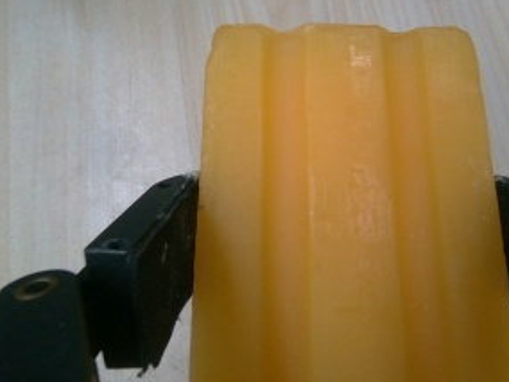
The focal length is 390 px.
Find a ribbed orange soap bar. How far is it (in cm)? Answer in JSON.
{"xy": [352, 291], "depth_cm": 7.7}
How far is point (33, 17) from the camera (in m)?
0.199
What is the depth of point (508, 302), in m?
0.080
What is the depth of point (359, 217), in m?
0.081
